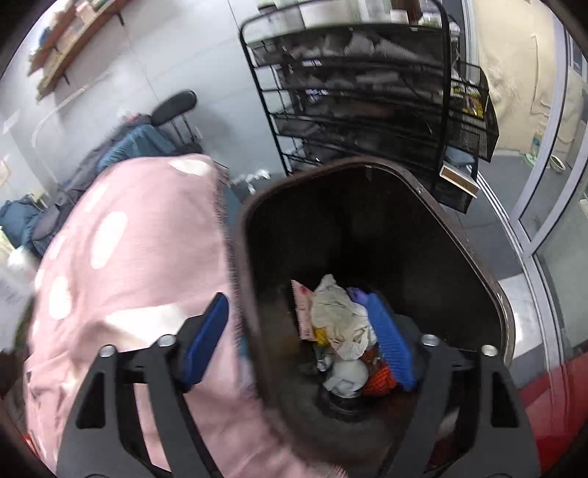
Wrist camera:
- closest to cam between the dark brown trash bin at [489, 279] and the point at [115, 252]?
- the dark brown trash bin at [489, 279]
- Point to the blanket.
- [129, 257]
